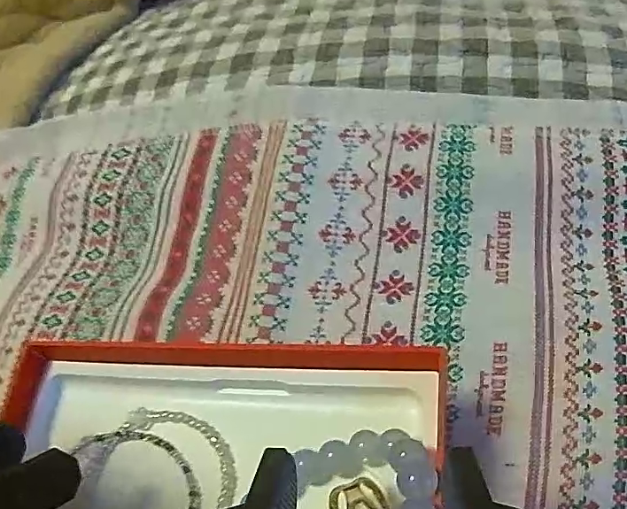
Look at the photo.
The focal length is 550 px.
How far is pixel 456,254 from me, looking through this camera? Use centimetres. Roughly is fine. about 27 centimeters
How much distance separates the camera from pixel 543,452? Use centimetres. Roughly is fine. about 20 centimeters
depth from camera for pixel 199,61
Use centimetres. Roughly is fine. about 40 centimeters
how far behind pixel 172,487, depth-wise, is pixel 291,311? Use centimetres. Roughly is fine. about 7 centimeters
